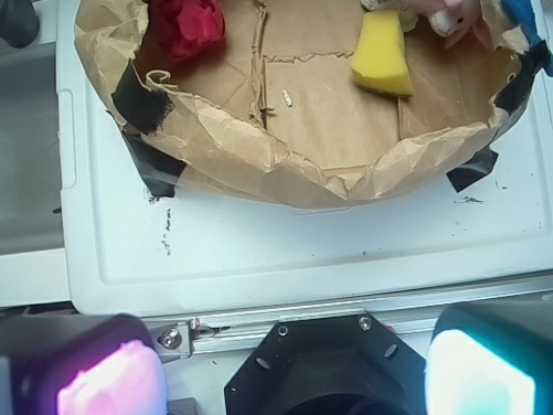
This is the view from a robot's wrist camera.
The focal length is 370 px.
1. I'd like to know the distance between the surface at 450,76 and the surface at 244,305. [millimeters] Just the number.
240
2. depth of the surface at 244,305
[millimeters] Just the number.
278
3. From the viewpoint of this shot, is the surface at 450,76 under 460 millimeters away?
yes
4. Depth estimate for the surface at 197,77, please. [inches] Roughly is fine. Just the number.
11
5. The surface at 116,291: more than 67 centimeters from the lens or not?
no
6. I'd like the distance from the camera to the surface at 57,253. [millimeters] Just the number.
299
